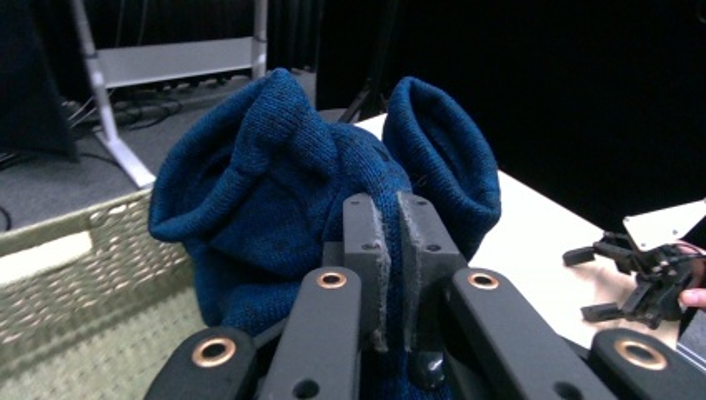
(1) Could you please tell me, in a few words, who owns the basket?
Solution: I can't tell from the photo.
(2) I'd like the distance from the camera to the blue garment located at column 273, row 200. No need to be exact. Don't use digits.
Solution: Five inches.
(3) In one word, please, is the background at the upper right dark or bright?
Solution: Dark
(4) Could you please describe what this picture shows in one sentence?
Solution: A dark robotic gripper holds a blue knitted item beside a woven-look basket and a pale tabletop, with another gripper device and part of a hand at the right.
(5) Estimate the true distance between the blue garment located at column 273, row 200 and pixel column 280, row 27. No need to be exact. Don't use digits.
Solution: Ninety-eight inches.
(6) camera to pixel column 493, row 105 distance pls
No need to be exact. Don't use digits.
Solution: Fifty-nine inches.
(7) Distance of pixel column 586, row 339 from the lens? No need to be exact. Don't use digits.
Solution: Seventeen inches.
